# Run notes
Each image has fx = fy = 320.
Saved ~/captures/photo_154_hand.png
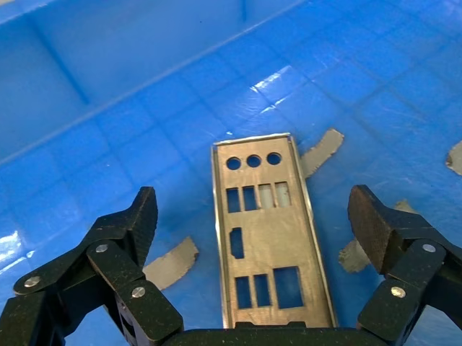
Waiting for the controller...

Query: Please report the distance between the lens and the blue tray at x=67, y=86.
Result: 20.8 centimetres
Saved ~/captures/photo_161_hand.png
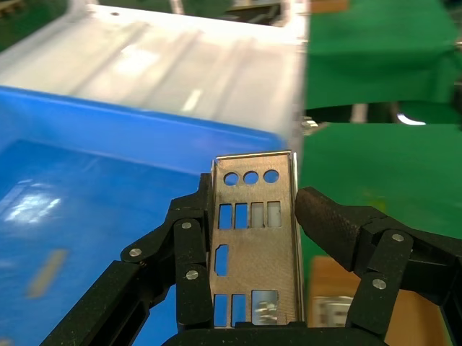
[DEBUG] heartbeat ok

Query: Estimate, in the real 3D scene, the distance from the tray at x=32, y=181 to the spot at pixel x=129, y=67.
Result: 28.4 centimetres
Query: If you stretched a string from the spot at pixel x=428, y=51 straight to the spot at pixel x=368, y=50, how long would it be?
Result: 20.7 centimetres
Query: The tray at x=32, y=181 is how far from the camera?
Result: 35.4 centimetres
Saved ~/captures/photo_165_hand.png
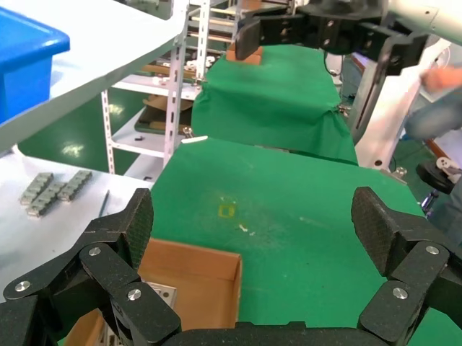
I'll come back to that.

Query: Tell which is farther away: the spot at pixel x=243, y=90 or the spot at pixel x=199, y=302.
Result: The spot at pixel x=243, y=90
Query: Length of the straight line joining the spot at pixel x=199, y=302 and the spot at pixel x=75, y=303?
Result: 38.2 centimetres
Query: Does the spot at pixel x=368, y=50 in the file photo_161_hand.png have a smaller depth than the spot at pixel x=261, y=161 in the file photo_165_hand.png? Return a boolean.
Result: False
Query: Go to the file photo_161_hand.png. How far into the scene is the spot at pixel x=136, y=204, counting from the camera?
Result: 33.8 centimetres
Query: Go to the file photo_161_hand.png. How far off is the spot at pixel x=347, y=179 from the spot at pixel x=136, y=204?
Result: 52.4 centimetres
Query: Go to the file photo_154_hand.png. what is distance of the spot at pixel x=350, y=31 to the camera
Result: 25.2 centimetres
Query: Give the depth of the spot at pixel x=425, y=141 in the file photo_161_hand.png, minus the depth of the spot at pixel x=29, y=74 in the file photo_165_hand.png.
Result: 50.5 centimetres
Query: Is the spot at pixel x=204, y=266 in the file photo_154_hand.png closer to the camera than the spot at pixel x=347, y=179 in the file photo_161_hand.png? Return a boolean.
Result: True
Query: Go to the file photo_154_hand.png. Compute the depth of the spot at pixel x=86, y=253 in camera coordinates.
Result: 10.7 centimetres
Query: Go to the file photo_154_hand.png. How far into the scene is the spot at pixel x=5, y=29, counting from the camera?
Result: 16.5 centimetres
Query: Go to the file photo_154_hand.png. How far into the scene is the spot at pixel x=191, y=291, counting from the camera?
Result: 16.9 centimetres
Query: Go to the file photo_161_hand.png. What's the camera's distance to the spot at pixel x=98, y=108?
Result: 33.6 centimetres
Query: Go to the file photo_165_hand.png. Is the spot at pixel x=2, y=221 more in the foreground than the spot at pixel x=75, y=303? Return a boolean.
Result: False
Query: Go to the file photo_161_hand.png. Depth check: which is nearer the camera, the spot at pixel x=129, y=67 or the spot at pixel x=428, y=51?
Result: The spot at pixel x=129, y=67
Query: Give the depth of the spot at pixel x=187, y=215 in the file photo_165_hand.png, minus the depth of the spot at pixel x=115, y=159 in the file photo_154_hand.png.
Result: 39.5 centimetres
